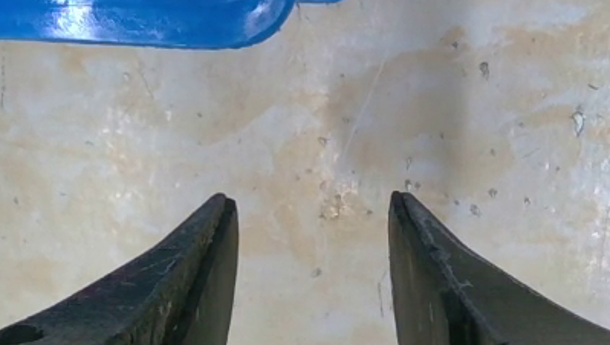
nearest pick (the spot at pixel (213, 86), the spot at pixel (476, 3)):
The spot at pixel (476, 3)
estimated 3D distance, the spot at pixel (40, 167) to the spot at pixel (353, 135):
4 in
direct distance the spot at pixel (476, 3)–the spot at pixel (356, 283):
4 in
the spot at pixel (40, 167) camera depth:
9 in
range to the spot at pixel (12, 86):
9 in
